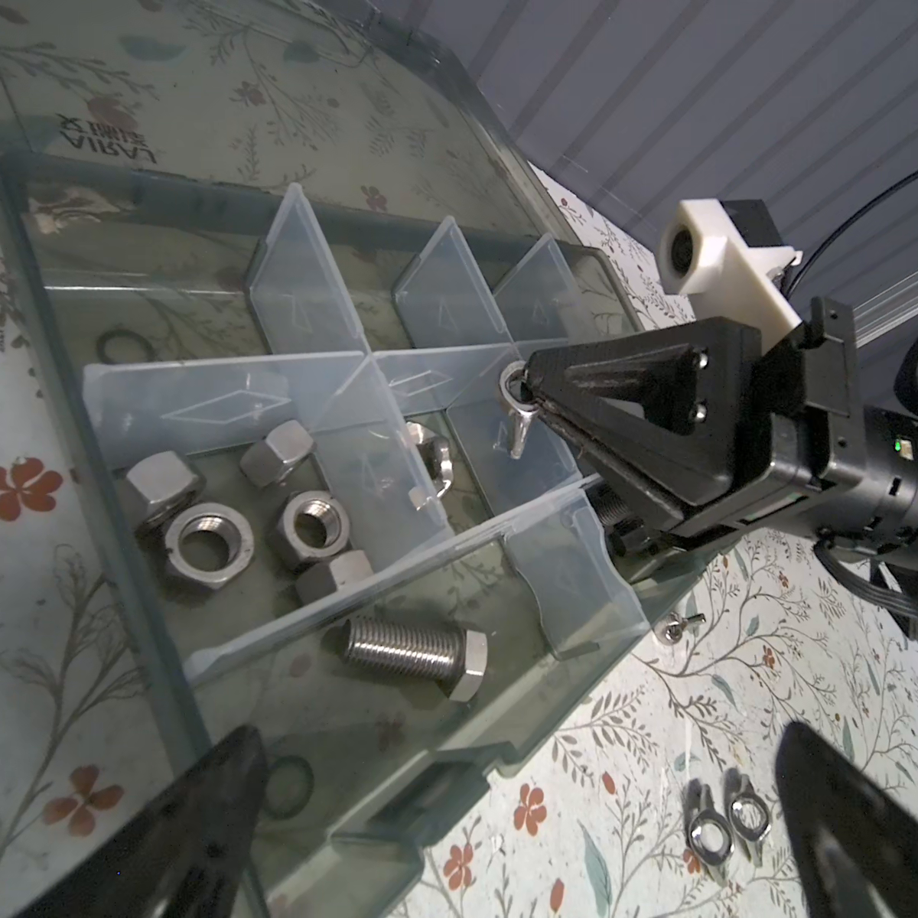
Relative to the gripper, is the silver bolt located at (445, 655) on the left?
Yes

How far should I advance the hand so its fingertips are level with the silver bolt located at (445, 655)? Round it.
About 3 inches

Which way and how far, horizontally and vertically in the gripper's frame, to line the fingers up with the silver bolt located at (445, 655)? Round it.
1 inch left, 2 inches down

